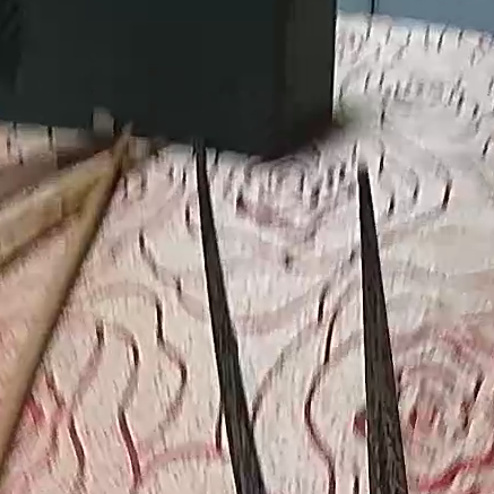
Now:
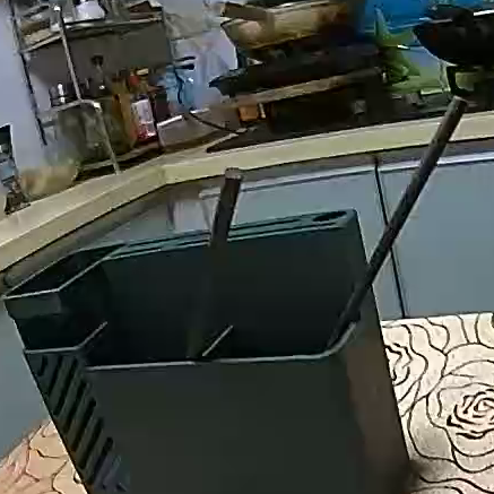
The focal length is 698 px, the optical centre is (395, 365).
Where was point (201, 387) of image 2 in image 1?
out of view
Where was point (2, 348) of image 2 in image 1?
out of view
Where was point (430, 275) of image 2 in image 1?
hidden
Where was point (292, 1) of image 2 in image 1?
out of view
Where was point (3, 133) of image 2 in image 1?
out of view
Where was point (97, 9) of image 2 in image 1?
out of view
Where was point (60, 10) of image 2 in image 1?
out of view
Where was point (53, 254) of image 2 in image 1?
out of view
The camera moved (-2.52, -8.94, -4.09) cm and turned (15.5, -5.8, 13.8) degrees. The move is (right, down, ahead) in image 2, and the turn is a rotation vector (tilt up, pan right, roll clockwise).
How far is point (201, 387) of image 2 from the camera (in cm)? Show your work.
In image 1: out of view, so can't triangulate
Depth by eye ≈ 35.0 cm
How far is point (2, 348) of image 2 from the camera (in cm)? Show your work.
In image 1: out of view, so can't triangulate
Depth by eye ≈ 91.2 cm
